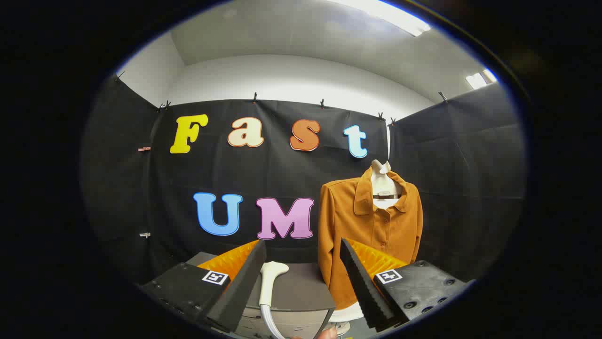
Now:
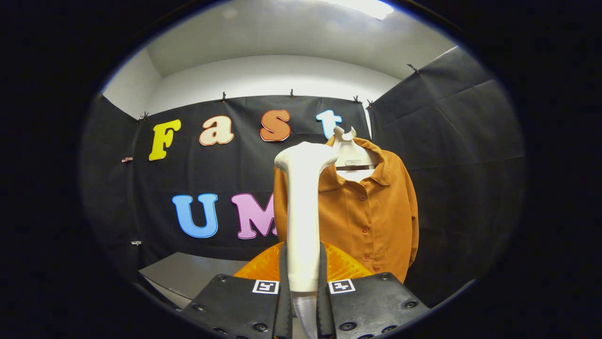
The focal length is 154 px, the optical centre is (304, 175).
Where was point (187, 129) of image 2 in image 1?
[214, 126]
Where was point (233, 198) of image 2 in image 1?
[258, 201]
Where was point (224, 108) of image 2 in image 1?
[254, 109]
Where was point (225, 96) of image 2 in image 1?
[256, 96]
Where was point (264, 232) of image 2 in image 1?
[283, 235]
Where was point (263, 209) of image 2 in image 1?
[285, 213]
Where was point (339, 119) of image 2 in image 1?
[364, 136]
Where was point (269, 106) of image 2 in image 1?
[300, 114]
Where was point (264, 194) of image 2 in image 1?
[287, 200]
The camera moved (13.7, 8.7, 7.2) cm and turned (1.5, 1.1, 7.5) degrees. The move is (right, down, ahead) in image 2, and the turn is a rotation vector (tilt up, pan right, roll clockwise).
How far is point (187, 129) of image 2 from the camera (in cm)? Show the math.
Same point in image 1: (214, 126)
Lens distortion: too large to triangulate
Estimated depth: about 76.3 cm
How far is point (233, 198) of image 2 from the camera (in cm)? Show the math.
Same point in image 1: (258, 201)
Lens distortion: too large to triangulate
Estimated depth: about 80.0 cm
